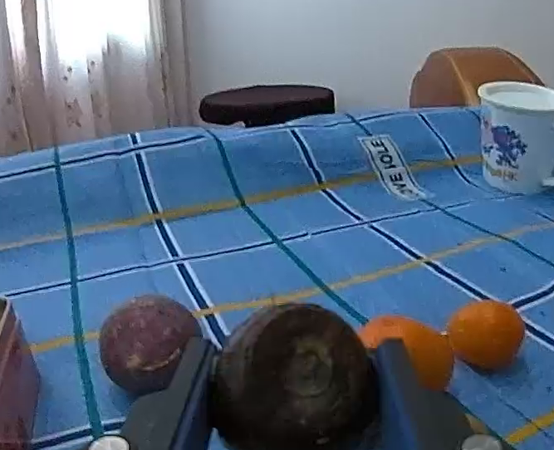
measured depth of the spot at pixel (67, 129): 5.4 feet
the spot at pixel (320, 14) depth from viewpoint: 8.0 feet
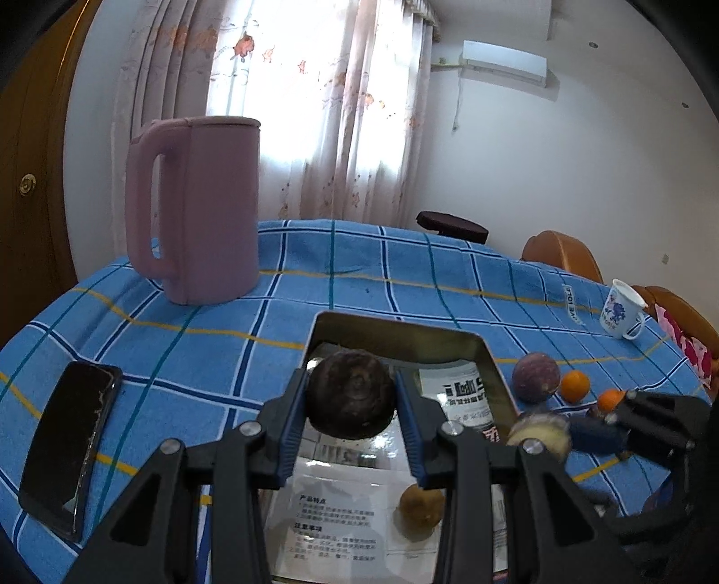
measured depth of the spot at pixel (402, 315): 1.1 feet
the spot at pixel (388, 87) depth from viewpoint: 4.8 feet
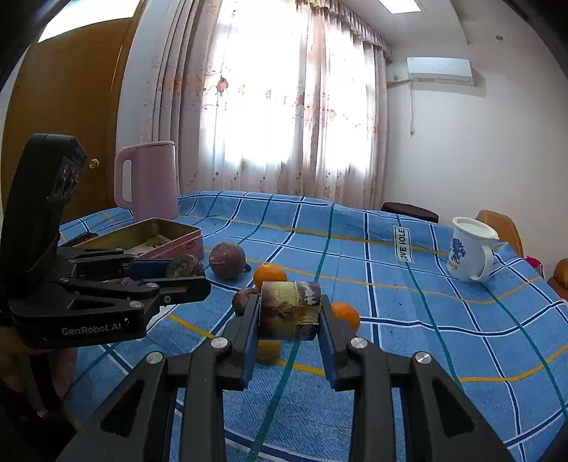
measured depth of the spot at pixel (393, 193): 7.6 feet
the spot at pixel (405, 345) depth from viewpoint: 0.6 feet
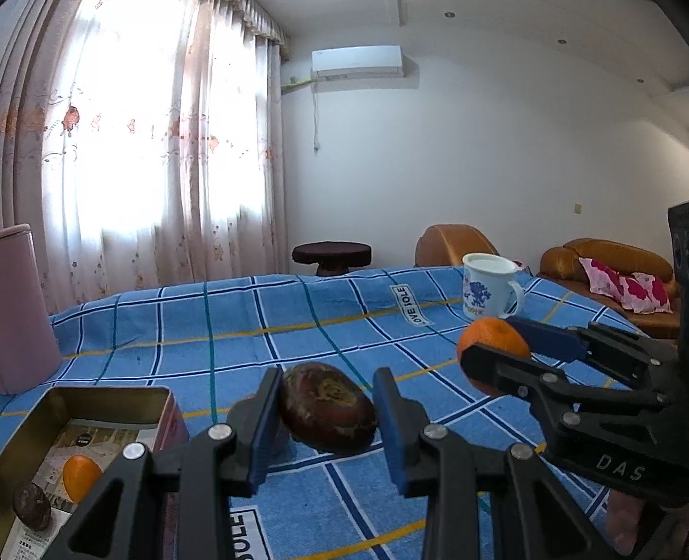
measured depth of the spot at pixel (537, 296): 1.5 feet
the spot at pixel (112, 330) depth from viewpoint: 1.1 feet
